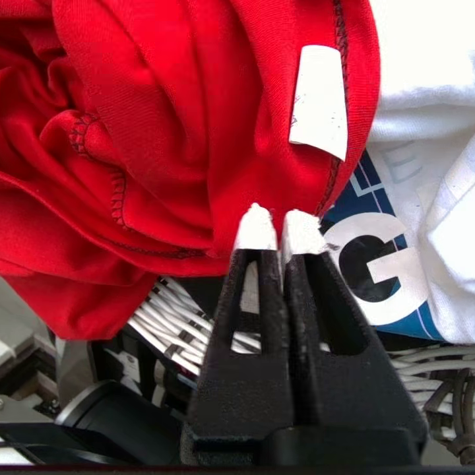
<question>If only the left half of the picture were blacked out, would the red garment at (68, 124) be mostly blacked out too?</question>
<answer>yes</answer>
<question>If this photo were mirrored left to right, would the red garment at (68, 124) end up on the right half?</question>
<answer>yes</answer>
